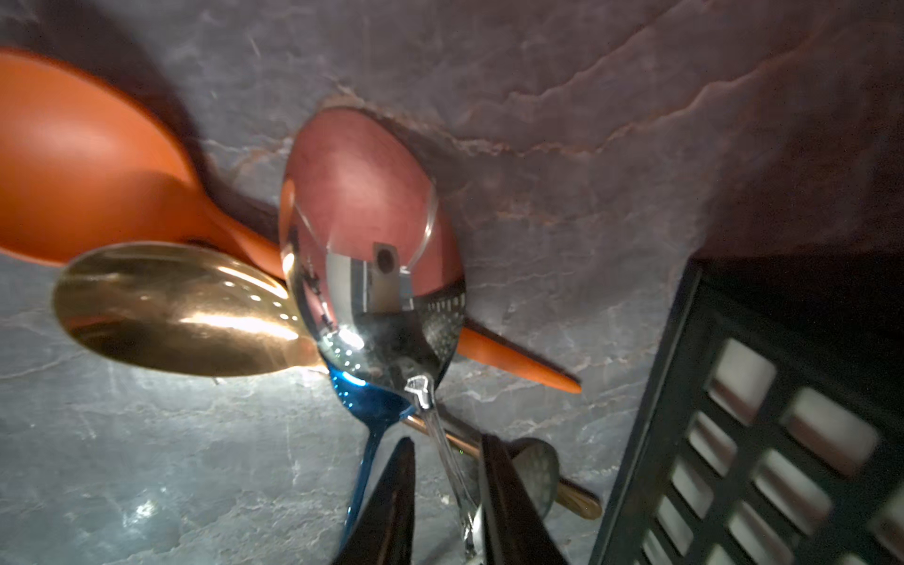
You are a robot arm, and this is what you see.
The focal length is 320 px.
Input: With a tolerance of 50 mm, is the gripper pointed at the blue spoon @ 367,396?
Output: yes
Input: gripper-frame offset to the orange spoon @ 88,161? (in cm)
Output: You'd move 8.3 cm to the left, 7.8 cm up and 1.3 cm forward.
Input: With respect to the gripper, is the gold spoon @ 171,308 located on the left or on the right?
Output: left
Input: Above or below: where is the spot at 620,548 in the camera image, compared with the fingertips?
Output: The spot at 620,548 appears below the fingertips in the camera image.
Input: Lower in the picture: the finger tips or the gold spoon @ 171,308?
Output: The finger tips are lower in the picture.
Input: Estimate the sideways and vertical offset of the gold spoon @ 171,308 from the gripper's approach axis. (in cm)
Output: To line the gripper up with the gold spoon @ 171,308 in its own frame, it should move 7.1 cm to the left and 4.5 cm up.
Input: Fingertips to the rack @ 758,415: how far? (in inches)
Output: Approximately 3.5 in.
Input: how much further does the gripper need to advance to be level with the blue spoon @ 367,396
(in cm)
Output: 0.8 cm from the fingertips.
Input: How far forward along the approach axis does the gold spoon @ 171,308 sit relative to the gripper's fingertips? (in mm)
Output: 6 mm from the fingertips.
